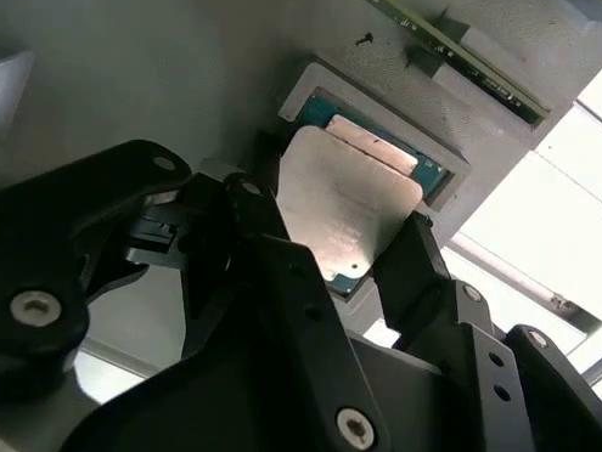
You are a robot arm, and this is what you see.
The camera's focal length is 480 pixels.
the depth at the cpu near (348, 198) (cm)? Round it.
Roughly 14 centimetres.
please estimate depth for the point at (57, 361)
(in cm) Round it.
Roughly 6 centimetres.
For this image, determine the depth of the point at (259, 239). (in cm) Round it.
Roughly 9 centimetres.
